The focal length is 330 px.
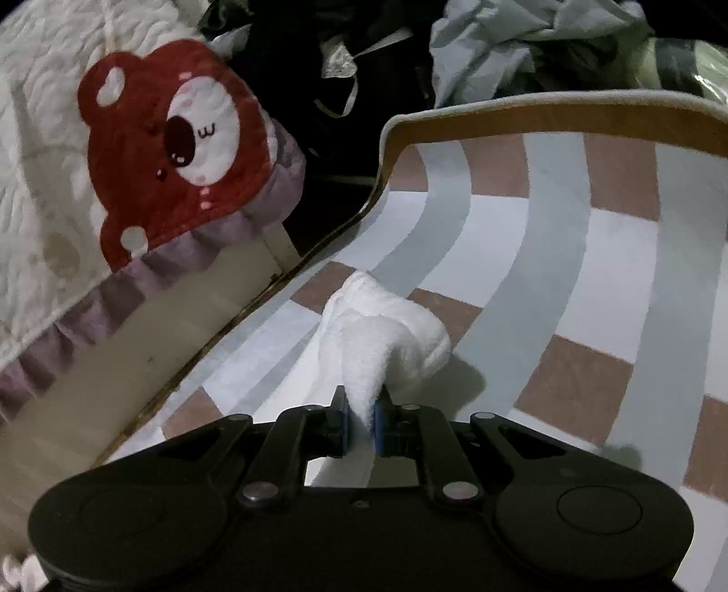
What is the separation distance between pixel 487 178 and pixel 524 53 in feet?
0.469

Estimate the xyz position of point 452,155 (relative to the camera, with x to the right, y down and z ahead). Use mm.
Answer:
(102, -174, 333)

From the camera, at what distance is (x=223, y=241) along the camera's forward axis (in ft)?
1.075

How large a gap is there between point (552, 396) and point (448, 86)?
0.931 feet

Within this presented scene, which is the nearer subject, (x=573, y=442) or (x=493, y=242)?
(x=573, y=442)

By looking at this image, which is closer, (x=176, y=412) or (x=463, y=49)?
(x=463, y=49)

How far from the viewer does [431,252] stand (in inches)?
13.63

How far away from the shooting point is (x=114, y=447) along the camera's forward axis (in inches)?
12.24

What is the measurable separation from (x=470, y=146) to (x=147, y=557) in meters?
0.378

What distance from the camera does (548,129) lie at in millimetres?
232

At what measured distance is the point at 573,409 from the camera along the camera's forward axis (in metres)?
0.182

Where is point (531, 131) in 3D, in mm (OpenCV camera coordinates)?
(157, -165, 247)

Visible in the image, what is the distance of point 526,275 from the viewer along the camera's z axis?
0.891 feet

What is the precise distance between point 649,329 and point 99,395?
0.527 m

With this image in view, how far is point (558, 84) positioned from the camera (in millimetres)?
217

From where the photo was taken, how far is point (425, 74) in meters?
0.298

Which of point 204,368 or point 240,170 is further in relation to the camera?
point 204,368

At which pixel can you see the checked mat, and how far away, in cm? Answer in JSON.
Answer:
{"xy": [569, 255], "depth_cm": 25.5}
